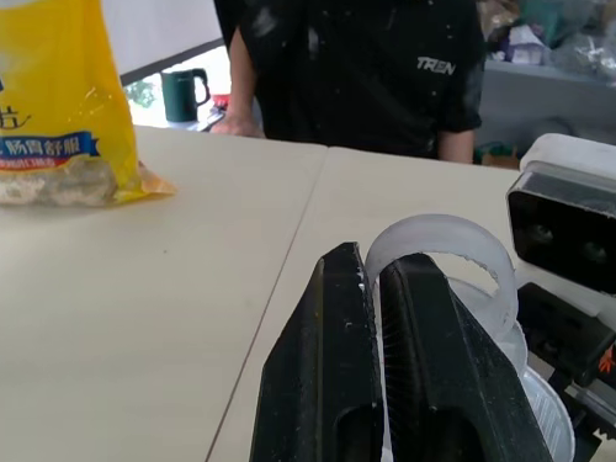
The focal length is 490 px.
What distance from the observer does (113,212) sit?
1.725 ft

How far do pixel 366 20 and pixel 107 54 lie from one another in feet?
1.901

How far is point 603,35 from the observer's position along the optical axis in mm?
1373

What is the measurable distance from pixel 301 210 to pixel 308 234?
2.03 inches

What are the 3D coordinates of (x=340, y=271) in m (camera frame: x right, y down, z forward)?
(0.005, 0.007, 0.080)

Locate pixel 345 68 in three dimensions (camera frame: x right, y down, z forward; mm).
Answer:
(74, -321, 947)

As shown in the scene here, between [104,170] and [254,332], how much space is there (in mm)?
246

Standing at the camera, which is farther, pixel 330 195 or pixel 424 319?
pixel 330 195

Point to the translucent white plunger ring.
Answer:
(442, 247)

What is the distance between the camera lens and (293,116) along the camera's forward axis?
106.2cm

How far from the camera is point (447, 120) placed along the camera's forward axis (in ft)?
3.405

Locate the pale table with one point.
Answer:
[110, 343]

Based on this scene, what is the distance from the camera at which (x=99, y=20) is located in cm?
44.4

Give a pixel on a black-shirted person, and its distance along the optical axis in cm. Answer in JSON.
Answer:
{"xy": [356, 40], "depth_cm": 91.8}

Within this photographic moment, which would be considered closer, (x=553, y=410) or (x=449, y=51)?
(x=553, y=410)

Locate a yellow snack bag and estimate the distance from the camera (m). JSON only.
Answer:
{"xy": [19, 72], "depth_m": 0.422}

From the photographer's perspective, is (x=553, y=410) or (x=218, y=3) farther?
(x=218, y=3)

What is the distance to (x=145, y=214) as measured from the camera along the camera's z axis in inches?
20.70

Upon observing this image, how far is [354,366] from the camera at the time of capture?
0.062m

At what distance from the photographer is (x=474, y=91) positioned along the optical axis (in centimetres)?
100.6

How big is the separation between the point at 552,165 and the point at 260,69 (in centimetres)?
92.7
